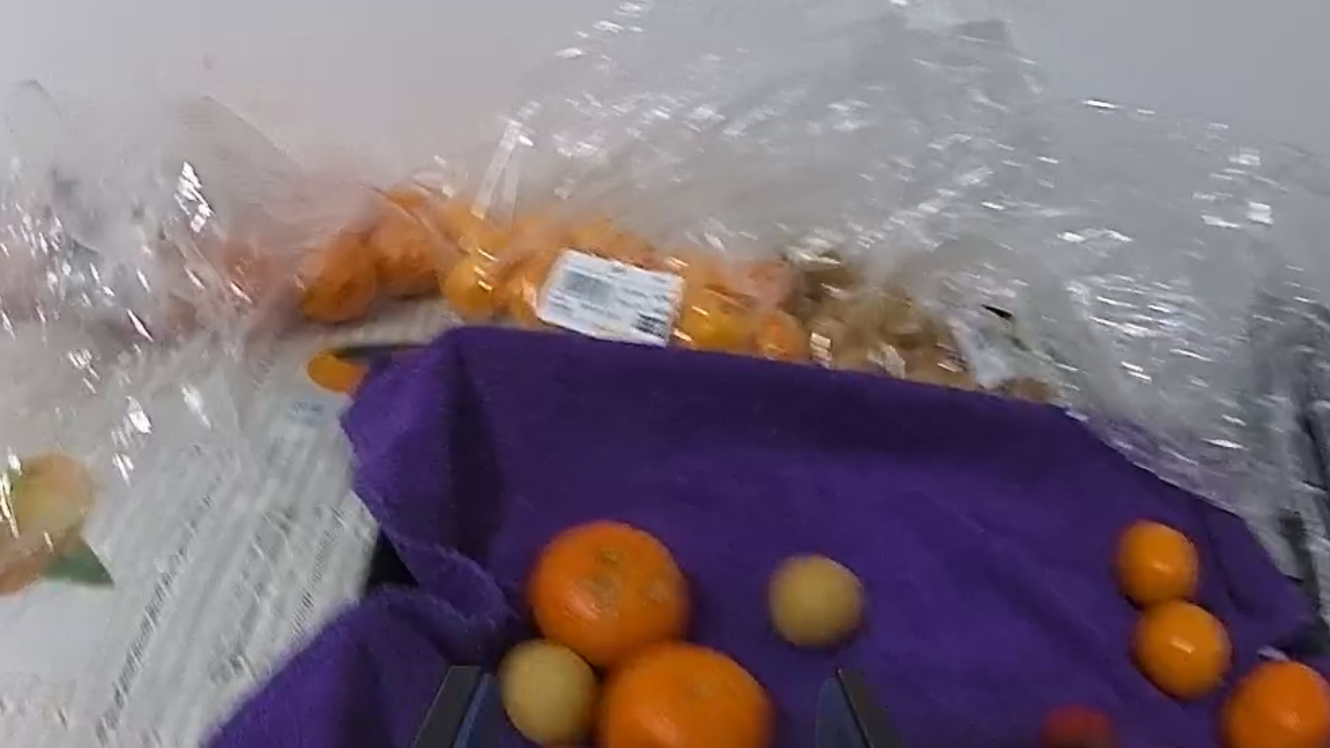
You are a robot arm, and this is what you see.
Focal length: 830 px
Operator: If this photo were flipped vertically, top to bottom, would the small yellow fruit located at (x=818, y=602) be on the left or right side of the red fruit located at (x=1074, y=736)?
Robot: Left.
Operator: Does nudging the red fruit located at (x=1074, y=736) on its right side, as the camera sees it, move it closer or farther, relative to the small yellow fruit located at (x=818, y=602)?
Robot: Closer.
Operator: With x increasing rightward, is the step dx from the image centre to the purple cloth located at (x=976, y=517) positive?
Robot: Yes.
